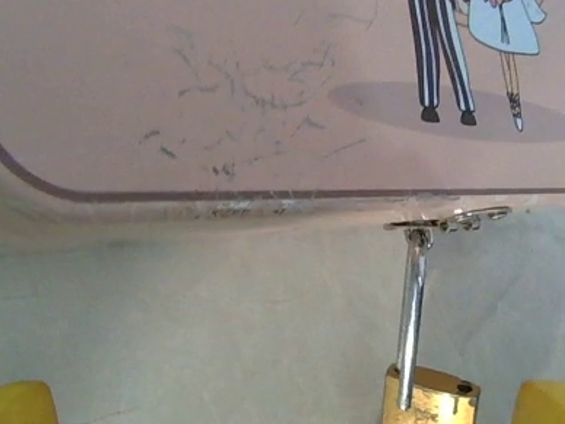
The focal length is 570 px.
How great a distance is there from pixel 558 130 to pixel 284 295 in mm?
102

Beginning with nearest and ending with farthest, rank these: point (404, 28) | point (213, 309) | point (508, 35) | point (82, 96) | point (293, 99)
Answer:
1. point (82, 96)
2. point (293, 99)
3. point (404, 28)
4. point (508, 35)
5. point (213, 309)

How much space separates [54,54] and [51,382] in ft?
0.333

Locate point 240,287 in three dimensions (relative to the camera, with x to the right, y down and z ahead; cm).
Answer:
(-1.4, 2.5, 19.1)

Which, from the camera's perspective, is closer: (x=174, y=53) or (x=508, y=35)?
(x=174, y=53)

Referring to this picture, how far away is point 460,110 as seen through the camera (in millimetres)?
138

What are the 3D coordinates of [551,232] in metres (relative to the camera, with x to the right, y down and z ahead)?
(0.154, 0.012, 0.328)

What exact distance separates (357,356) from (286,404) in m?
0.038

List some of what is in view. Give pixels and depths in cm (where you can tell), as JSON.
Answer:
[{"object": "hasp", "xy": [447, 222]}, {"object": "padlock", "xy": [431, 411], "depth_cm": 18.4}]

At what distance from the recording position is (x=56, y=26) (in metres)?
0.080

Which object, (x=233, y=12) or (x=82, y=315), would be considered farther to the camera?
(x=82, y=315)

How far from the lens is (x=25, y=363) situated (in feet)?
0.482

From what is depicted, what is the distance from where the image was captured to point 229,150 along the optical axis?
0.311ft

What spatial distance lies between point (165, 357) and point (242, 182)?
0.306 ft

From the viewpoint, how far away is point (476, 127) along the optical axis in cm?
14.1

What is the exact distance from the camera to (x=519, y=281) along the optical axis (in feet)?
0.980

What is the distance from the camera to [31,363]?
148 mm

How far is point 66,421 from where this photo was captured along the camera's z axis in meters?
0.151
